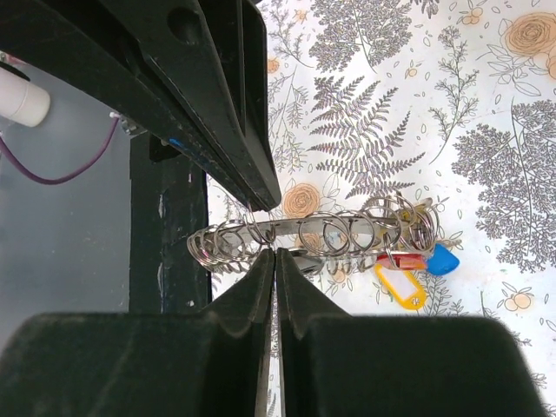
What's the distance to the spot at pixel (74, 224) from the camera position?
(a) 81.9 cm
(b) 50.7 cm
(b) 50.7 cm
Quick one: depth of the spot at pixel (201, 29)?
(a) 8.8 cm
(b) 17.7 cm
(a) 8.8 cm
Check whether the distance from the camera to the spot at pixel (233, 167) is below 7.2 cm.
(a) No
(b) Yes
(a) No
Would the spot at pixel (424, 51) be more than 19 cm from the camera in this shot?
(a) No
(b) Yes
(b) Yes
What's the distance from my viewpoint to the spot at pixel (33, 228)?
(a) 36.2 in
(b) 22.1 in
(b) 22.1 in
